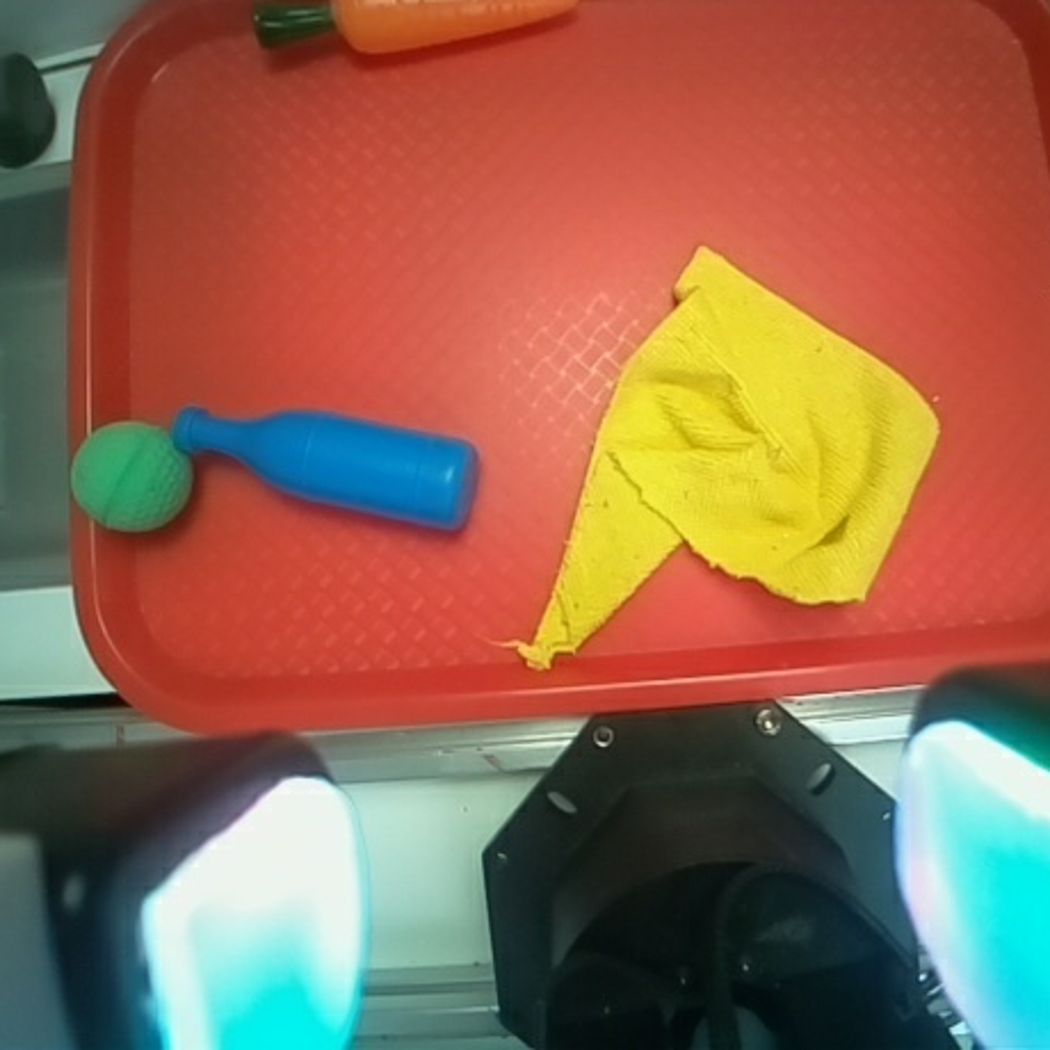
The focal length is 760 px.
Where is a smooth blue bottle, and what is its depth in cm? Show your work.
Location: (396, 473)
Endpoints: (316, 500), (332, 417)
Apparent size = sqrt((332 - 316)**2 + (500 - 417)**2) = 85 px
Actual size ~ 2.9 cm
Depth = focal length * actual size / apparent size = 760 * 2.9 / 85 = 25.9 cm
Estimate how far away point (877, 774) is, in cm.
28.2
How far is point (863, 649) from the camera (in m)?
0.28
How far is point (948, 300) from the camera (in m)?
0.29
